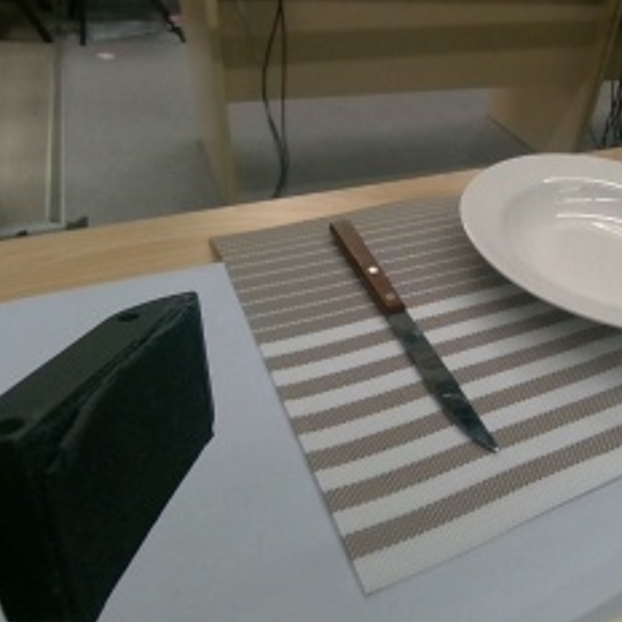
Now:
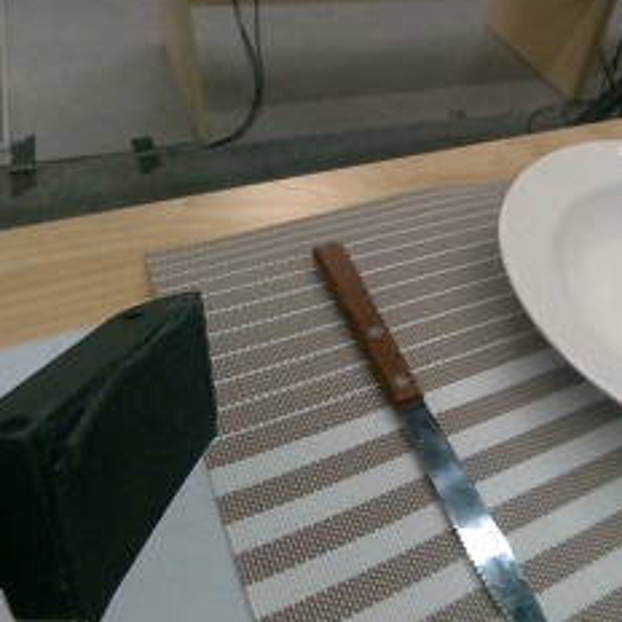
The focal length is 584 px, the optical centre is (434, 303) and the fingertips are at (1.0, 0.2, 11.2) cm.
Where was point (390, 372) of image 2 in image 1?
[382, 292]
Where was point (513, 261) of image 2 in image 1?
[471, 227]
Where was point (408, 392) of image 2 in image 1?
[395, 302]
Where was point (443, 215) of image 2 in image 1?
[426, 210]
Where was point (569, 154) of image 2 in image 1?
[512, 164]
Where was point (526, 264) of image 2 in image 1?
[481, 229]
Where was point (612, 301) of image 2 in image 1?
[548, 257]
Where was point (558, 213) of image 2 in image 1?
[505, 200]
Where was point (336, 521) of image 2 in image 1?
[343, 374]
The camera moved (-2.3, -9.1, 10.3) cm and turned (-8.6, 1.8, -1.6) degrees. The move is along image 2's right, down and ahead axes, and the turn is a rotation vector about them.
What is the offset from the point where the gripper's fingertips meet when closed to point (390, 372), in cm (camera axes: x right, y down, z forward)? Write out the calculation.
Match in image 1: (382, 292)
Lens distortion: small
Without the rotation = (382, 292) rotated by (8.6, -1.8, 1.6) degrees = (364, 201)
Parallax in y = 201 − 372 = -171 px
Pixels from centre = 201 − 303 = -102 px
Depth = (focal length × move down − pixels from centre × move ahead) ÷ parallax = (584 × (-9.1) − (-102) × 10.3) ÷ (-171) = (-5314.4 − (-1050.6)) ÷ (-171) = -4263.8 ÷ (-171) = 24.9 cm
Right of the camera = (x − centre x) × depth ÷ focal length = (390 − 434) × 24.9 ÷ 584 = -1.9 cm
Down from the camera = (y − centre y) × depth ÷ focal length = (372 − 303) × 24.9 ÷ 584 = 2.9 cm
Offset = (right, down, depth) − fingertips = (-1.9, 2.9, 24.9) − (1.0, 0.2, 11.2) = (-2.9, 2.7, 13.7) cm
Between the fingers? no
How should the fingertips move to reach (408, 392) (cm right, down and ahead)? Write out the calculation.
Match in image 1: (395, 302)
Lens distortion: small
Without the rotation = (395, 302) rotated by (8.6, -1.8, 1.6) degrees = (377, 212)
Parallax in y = 212 − 392 = -180 px
Pixels from centre = 212 − 303 = -91 px
Depth = (focal length × move down − pixels from centre × move ahead) ÷ parallax = (584 × (-9.1) − (-91) × 10.3) ÷ (-180) = (-5314.4 − (-937.3)) ÷ (-180) = -4377.1 ÷ (-180) = 24.3 cm
Right of the camera = (x − centre x) × depth ÷ focal length = (408 − 434) × 24.3 ÷ 584 = -1.1 cm
Down from the camera = (y − centre y) × depth ÷ focal length = (392 − 303) × 24.3 ÷ 584 = 3.7 cm
Offset = (right, down, depth) − fingertips = (-1.1, 3.7, 24.3) − (1.0, 0.2, 11.2) = (-2.1, 3.5, 13.1) cm
Between the fingers? no
